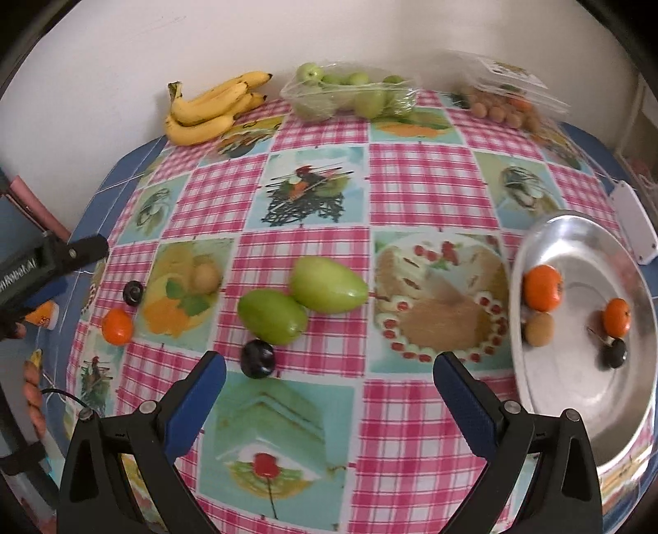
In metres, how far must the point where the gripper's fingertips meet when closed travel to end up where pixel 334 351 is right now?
0.04

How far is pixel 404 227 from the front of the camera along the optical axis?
0.20m

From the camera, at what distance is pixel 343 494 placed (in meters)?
0.12

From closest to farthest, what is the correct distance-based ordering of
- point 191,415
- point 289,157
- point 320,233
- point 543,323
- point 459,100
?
point 191,415
point 543,323
point 320,233
point 289,157
point 459,100

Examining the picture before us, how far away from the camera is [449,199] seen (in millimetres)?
210

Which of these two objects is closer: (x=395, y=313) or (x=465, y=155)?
(x=395, y=313)

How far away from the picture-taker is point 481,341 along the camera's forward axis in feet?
0.51

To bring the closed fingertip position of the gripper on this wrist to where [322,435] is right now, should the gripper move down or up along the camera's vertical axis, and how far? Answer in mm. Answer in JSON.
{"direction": "down", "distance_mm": 66}

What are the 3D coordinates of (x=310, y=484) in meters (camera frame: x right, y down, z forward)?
(-0.012, 0.137, 0.130)

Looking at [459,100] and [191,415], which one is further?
[459,100]

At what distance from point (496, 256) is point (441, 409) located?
0.430ft

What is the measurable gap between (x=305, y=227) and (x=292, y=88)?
0.726 ft

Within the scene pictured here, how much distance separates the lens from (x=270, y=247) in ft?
0.72

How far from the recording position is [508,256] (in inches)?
6.94

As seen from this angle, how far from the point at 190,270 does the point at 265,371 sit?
0.14 m

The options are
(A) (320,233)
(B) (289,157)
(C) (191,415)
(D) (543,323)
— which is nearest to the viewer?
(C) (191,415)

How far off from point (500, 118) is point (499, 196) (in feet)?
0.60

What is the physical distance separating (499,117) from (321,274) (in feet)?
1.20

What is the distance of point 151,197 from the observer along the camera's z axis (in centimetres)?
31.0

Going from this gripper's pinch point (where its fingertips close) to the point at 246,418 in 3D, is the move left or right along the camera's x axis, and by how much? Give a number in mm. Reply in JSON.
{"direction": "left", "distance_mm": 61}

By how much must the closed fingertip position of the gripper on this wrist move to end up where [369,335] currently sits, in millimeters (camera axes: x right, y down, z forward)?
(28, 1, 43)

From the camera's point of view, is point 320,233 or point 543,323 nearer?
point 543,323

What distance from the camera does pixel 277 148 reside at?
0.28 m

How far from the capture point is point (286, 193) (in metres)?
0.25

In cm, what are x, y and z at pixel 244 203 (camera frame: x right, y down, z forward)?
(-9.0, -8.5, 25.3)

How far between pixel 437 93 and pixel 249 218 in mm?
383

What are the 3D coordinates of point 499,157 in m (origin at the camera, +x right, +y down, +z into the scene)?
(0.206, -0.149, 0.223)
